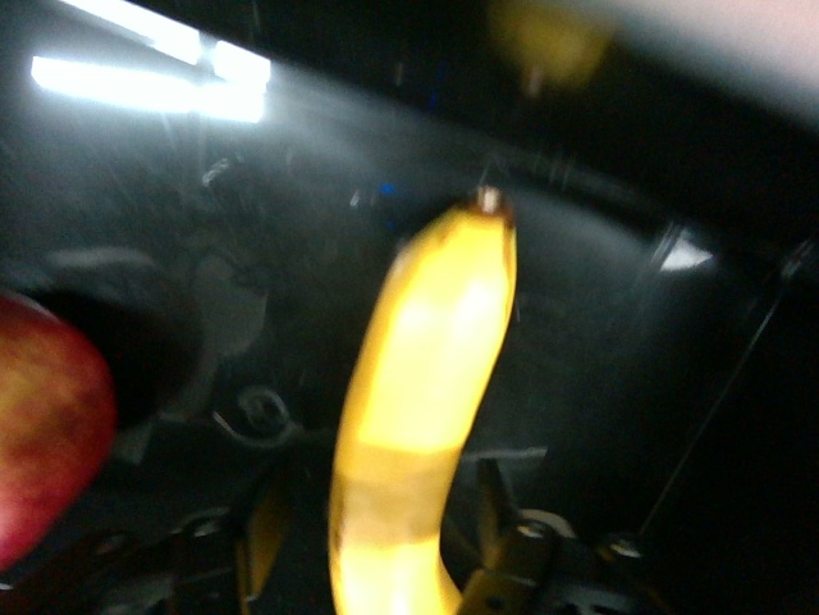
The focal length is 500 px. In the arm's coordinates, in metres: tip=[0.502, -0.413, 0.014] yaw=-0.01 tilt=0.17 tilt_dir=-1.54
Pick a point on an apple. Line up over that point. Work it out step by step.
Apple: at (58, 410)
Going straight down, the gripper lands at: (382, 500)
Offset right in the image ≈ -0.080 m
Offset up in the image ≈ 0.047 m
Image right, in the arm's axes = (cos(yaw), sin(yaw)) = (cos(-0.01), sin(-0.01)) = (1.000, -0.010)
Image up, in the arm's axes = (-sin(yaw), cos(yaw)) = (0.010, 1.000)
Move = offset right × image right + offset up × image up = -0.080 × (1.000, -0.010) + 0.047 × (0.010, 1.000) = (-0.080, 0.048) m
Goal = tip + move = (0.502, -0.413) + (-0.080, 0.048) = (0.422, -0.365) m
Distance to move = √((-0.080)² + 0.048²) = 0.093 m
Lined up already (within 0.02 m)? 0.093 ≥ 0.02, so no
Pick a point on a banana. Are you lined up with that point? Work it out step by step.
Banana: at (439, 320)
Going straight down, the gripper lands at: (382, 500)
Offset right in the image ≈ 0.018 m
Offset up in the image ≈ 0.068 m
Image right, in the arm's axes = (cos(yaw), sin(yaw)) = (cos(-0.01), sin(-0.01)) = (1.000, -0.010)
Image up, in the arm's axes = (-sin(yaw), cos(yaw)) = (0.010, 1.000)
Move = offset right × image right + offset up × image up = 0.018 × (1.000, -0.010) + 0.068 × (0.010, 1.000) = (0.019, 0.068) m
Goal = tip + move = (0.502, -0.413) + (0.019, 0.068) = (0.521, -0.345) m
Distance to move = √(0.019² + 0.068²) = 0.071 m
Lined up (within 0.02 m)? 0.071 ≥ 0.02, so no
